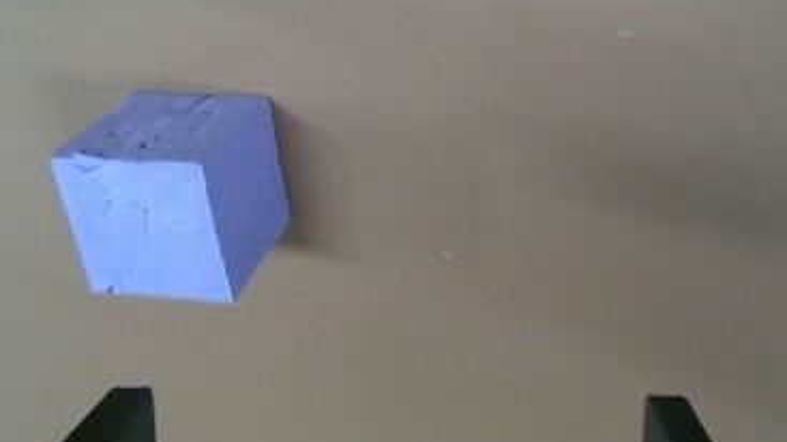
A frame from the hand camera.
Operator: How wide must the gripper open to fit around the purple block?
A) 0.160 m
B) 0.085 m
Robot: B) 0.085 m
Operator: Find the depth of the purple block.
A) 0.067 m
B) 0.141 m
C) 0.294 m
D) 0.614 m
Robot: C) 0.294 m
